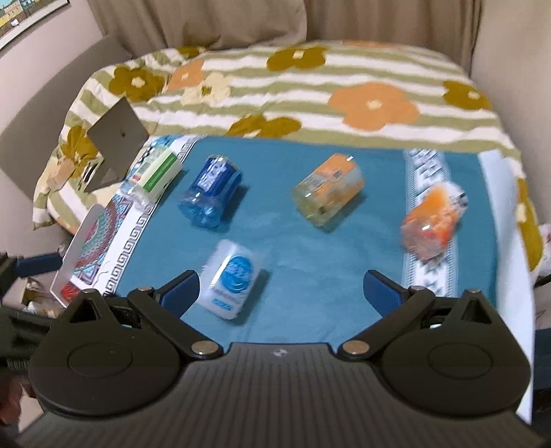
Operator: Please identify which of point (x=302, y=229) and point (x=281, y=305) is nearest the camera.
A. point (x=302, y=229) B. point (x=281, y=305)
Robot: B.
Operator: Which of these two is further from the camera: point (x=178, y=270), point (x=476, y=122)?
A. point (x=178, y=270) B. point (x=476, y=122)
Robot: B.
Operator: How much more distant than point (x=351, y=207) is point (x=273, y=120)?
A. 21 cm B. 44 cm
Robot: B.
